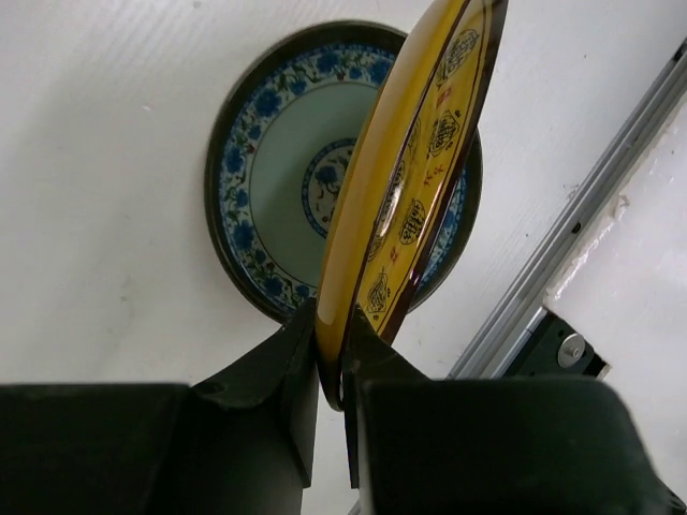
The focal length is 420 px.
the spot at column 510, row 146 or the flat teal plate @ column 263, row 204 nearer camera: the flat teal plate @ column 263, row 204
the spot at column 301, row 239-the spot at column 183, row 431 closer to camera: the spot at column 183, row 431
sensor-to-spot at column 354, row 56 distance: 0.194 m
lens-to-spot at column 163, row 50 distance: 0.180 m
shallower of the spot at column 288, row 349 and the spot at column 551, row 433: the spot at column 551, row 433
